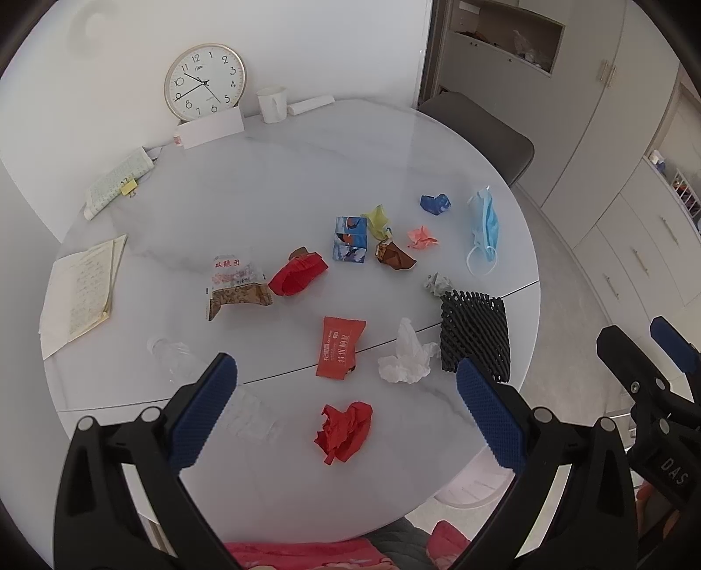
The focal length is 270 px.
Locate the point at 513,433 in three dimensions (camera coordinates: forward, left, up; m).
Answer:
(0.062, -0.052, -0.046)

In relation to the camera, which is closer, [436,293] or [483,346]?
[483,346]

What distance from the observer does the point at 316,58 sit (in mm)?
595

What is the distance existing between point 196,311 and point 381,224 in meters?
0.326

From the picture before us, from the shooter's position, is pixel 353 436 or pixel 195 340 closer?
pixel 353 436

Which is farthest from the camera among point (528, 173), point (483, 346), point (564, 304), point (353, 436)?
point (528, 173)

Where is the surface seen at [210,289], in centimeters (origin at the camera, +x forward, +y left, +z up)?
(39.0, 21.4, -0.6)

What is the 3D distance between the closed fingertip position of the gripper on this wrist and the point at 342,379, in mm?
210

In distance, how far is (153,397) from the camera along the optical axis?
298 mm

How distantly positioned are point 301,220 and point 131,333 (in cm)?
36.5

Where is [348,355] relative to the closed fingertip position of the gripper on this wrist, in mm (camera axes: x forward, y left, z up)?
(195, -4, -52)

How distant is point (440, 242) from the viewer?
0.443m

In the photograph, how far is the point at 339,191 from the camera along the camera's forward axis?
50.1 cm

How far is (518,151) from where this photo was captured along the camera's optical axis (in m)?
0.535

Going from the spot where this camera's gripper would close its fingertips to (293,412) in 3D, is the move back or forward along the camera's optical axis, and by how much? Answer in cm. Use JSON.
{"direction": "forward", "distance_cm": 17.6}

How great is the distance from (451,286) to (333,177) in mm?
319

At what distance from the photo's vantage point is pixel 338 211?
47.4cm

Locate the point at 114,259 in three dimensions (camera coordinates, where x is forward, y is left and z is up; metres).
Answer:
(0.413, 0.492, 0.055)

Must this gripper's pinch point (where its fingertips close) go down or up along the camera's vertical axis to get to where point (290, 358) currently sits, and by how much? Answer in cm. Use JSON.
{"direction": "down", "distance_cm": 6.1}

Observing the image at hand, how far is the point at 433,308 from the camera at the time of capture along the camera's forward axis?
38.1 centimetres

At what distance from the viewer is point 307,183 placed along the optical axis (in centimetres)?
51.4

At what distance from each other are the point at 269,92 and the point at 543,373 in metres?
1.612

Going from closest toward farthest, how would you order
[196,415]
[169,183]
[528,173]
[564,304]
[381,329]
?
1. [196,415]
2. [381,329]
3. [169,183]
4. [564,304]
5. [528,173]

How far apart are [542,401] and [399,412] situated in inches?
45.69

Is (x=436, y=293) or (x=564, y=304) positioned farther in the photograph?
(x=564, y=304)

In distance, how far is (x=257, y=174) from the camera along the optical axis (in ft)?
1.747

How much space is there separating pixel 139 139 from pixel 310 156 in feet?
2.007
